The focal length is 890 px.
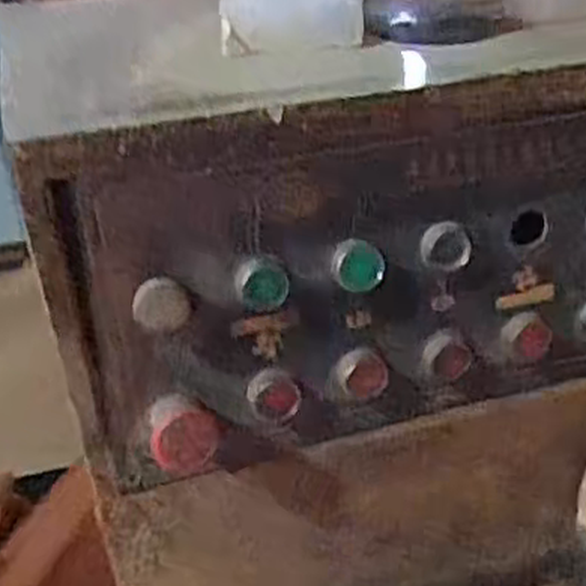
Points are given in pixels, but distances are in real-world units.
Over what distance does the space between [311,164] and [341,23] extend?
91 mm

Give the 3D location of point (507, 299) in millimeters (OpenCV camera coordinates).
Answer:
(134, 4, 548)

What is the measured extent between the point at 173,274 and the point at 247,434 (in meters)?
0.11

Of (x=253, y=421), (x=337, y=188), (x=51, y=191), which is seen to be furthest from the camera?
(x=253, y=421)

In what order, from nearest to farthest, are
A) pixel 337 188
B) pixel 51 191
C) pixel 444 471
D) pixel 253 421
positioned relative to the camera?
pixel 51 191 → pixel 337 188 → pixel 253 421 → pixel 444 471

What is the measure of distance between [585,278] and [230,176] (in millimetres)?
251

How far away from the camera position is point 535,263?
54.4 cm

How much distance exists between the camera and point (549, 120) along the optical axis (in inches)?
19.23

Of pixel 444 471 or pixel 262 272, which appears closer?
pixel 262 272

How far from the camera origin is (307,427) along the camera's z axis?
541 millimetres

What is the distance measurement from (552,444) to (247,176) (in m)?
0.32

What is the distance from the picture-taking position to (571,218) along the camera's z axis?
0.54 metres

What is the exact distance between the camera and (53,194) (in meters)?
0.42

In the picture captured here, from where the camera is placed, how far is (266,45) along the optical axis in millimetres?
489

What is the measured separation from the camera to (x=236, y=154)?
0.44 m

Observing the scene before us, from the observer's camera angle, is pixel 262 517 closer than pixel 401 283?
No

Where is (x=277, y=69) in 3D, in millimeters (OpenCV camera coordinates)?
(-9, -123, 488)

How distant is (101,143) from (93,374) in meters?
0.14

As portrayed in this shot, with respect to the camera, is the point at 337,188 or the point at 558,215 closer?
the point at 337,188

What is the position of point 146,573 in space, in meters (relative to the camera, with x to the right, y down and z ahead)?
(-0.092, 0.176, 0.564)

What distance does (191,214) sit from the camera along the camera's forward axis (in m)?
0.46

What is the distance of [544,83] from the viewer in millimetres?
456

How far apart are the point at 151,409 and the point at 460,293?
196mm
